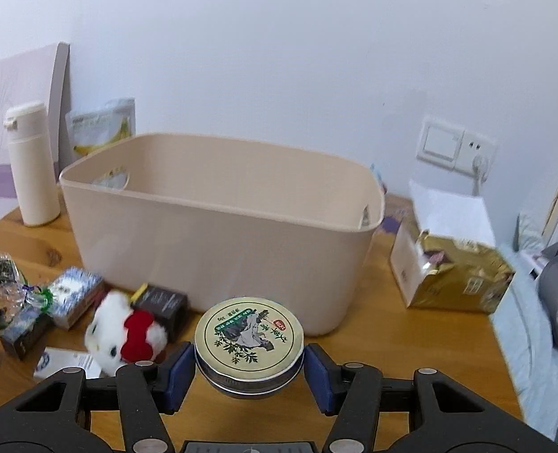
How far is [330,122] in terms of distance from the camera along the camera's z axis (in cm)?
62.7

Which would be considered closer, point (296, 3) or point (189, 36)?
point (296, 3)

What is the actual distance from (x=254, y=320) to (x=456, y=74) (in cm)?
64.1

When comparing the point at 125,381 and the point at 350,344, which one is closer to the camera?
the point at 125,381

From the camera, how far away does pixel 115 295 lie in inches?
9.09

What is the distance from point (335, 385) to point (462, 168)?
0.66 m

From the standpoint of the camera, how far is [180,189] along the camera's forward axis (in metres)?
0.45

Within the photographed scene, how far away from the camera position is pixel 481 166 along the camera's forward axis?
1.973 feet

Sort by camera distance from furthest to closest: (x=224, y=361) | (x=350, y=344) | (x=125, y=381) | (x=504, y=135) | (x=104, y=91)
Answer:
(x=104, y=91) > (x=504, y=135) > (x=350, y=344) > (x=224, y=361) > (x=125, y=381)

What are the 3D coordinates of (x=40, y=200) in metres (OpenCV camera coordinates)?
(-0.336, -0.049, 0.388)

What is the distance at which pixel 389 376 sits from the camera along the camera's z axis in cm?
25.7

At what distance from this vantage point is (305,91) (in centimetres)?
60.6

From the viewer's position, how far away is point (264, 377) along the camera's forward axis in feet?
0.39

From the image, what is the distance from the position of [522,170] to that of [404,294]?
51.4 cm

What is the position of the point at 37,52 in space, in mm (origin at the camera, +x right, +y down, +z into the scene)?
(-548, -445, 556)

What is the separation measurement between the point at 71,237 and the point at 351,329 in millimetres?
369

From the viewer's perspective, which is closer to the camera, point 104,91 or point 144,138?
point 144,138

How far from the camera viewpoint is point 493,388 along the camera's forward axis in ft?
0.82

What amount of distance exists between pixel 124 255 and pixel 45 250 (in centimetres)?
18.3

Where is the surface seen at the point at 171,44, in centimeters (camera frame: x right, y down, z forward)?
(-20.6, -38.1, 58.5)

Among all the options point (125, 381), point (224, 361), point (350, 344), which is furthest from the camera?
point (350, 344)

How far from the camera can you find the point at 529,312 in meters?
0.36

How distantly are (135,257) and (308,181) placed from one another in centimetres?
23.0
